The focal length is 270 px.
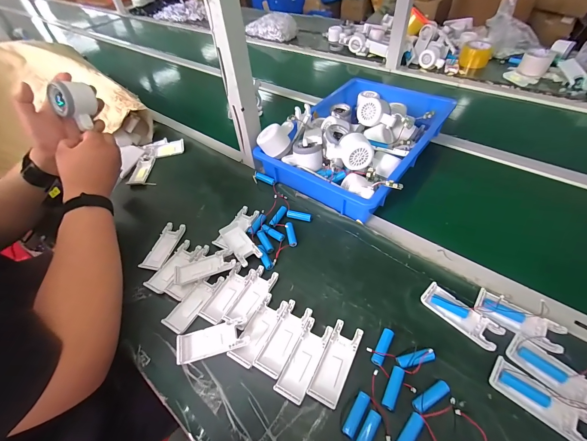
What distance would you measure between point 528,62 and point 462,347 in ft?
3.157

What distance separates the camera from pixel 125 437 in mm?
473

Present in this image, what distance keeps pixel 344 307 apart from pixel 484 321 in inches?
7.73

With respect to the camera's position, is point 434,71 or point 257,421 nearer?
point 257,421

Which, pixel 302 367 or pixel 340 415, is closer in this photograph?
pixel 340 415

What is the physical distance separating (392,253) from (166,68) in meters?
2.315

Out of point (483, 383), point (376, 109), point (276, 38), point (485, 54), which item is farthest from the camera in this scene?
point (276, 38)

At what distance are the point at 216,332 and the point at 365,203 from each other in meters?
0.314

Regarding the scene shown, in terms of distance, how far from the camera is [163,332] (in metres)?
0.412

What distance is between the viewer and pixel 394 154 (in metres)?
0.551

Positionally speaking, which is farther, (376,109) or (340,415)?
(376,109)

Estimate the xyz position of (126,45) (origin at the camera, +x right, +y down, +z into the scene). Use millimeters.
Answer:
(-1074, -1124, 1766)

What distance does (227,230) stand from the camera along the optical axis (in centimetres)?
53.1

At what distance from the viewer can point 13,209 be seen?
1.808ft

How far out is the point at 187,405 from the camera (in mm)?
356

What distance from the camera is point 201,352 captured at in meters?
0.391

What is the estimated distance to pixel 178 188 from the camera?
0.637 meters

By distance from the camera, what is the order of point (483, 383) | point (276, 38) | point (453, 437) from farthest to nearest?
point (276, 38)
point (483, 383)
point (453, 437)

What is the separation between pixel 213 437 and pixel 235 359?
0.285 ft

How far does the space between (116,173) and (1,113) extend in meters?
0.457

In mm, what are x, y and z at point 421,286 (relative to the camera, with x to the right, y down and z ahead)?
(201, 104, 431)

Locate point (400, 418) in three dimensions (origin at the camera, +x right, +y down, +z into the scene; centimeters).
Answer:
(12.8, 23.7, 32.9)

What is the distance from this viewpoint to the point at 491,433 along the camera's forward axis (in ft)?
1.046
